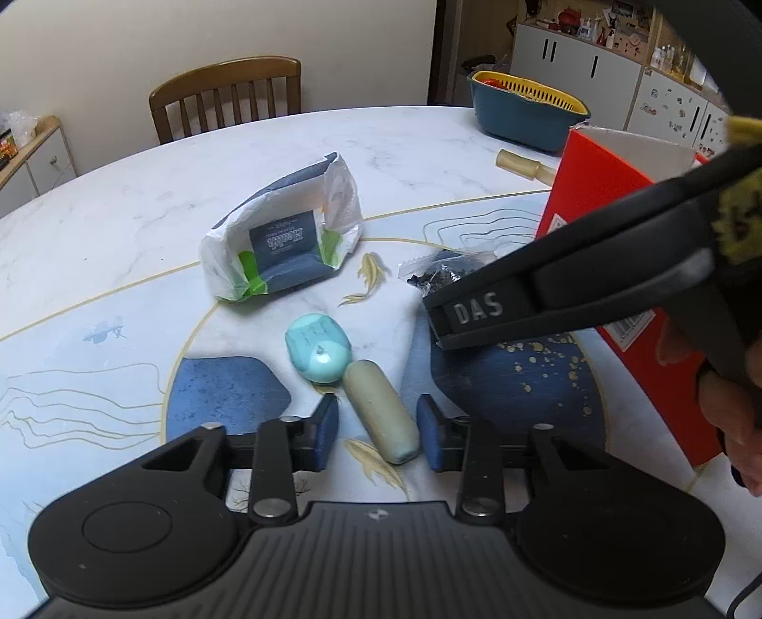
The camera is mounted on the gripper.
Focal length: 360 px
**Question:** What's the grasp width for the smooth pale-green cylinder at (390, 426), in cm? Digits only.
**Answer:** 2.0

